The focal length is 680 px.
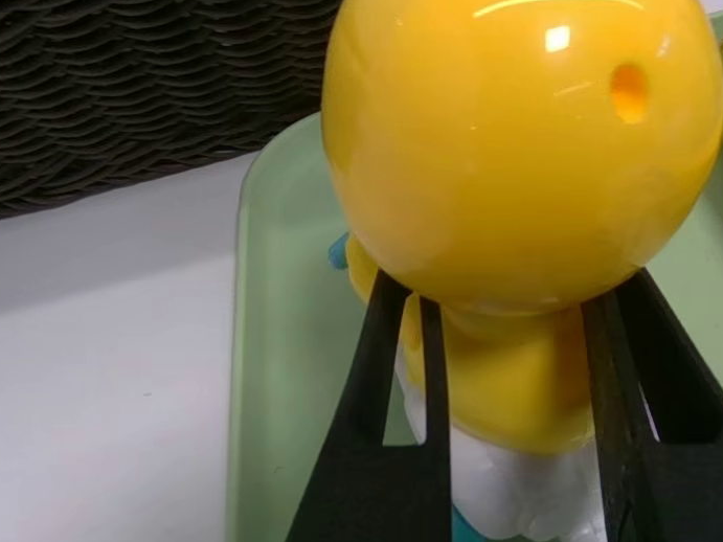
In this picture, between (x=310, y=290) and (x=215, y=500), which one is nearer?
(x=215, y=500)

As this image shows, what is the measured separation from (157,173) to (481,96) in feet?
0.636

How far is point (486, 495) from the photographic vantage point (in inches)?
5.80

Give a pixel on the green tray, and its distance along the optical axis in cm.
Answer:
(275, 297), 20.7 cm

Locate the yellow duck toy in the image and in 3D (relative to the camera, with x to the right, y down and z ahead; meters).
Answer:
[520,105], at (0.020, -0.021, 0.082)

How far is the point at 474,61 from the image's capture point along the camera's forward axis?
0.083 m

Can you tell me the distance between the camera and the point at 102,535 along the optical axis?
7.05 inches

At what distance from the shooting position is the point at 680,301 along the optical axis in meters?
0.167

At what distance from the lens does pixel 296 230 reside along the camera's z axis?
222 mm

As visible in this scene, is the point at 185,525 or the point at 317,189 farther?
the point at 317,189

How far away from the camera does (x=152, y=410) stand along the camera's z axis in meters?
0.198

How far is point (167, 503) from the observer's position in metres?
0.179

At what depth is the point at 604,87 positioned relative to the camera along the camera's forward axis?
0.267 ft

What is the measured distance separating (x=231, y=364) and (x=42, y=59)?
9.9cm

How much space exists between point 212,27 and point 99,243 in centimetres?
9.4

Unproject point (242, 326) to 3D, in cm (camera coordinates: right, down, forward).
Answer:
(-3.2, 1.5, 19.3)

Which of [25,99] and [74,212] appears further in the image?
[74,212]

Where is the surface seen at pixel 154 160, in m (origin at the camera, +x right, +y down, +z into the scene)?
(-0.071, -0.039, 0.248)

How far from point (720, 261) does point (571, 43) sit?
117mm
